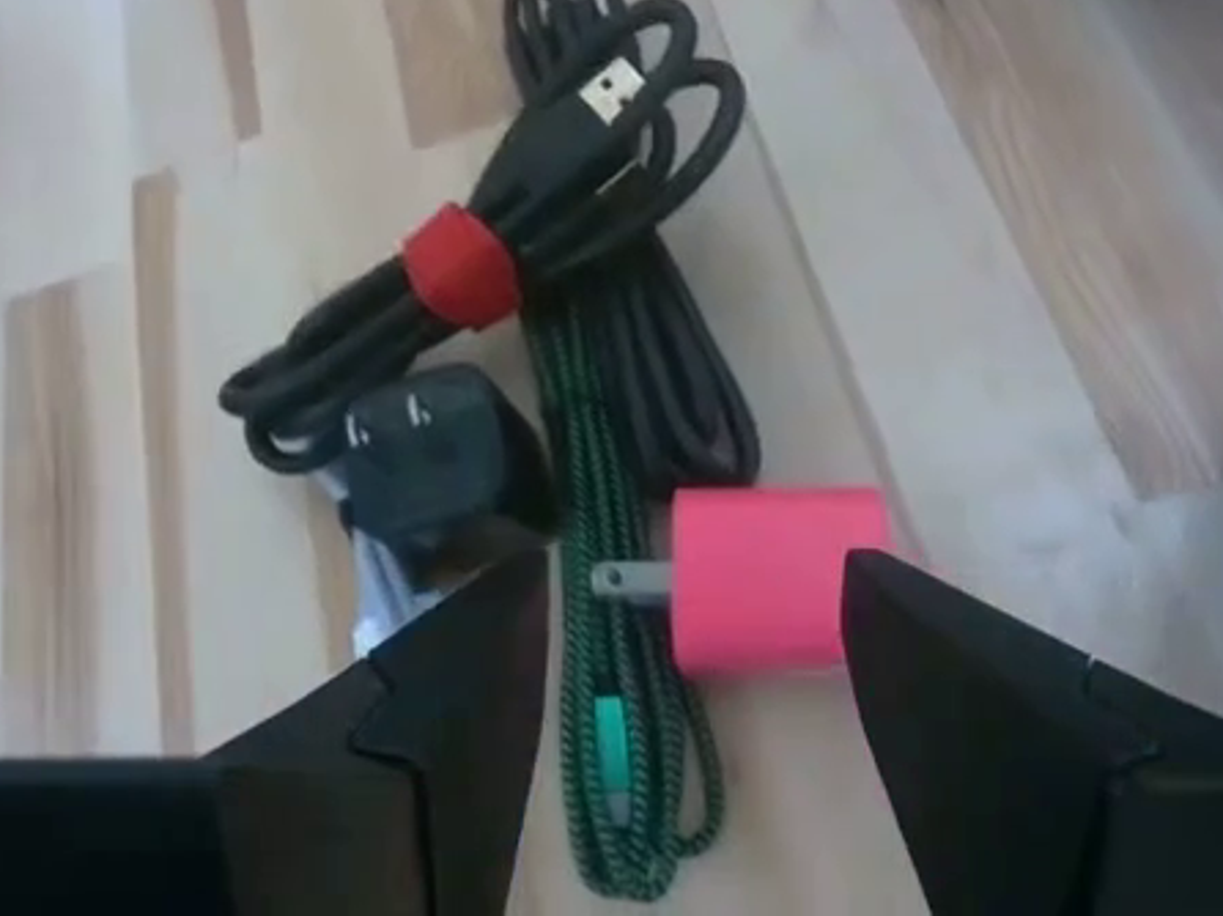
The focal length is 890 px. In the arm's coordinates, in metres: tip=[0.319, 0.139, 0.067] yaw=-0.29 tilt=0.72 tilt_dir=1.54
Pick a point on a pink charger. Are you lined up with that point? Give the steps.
Pink charger: at (766, 541)
Spot straight below the gripper: (736, 628)
Error right in the picture ≈ 0.006 m
Error up in the picture ≈ 0.014 m
Picture right, in the arm's axes = (cos(yaw), sin(yaw)) = (cos(-0.29), sin(-0.29)) = (0.958, -0.286)
Picture up, in the arm's axes = (-sin(yaw), cos(yaw)) = (0.286, 0.958)
Move = error right · picture right + error up · picture up = 0.006 · (0.958, -0.286) + 0.014 · (0.286, 0.958) = (0.010, 0.012) m
Goal = tip + move = (0.319, 0.139) + (0.010, 0.012) = (0.329, 0.151) m
Length of the move = √(0.010² + 0.012²) = 0.016 m
Lined up (within 0.02 m)? 0.016 < 0.02, so yes
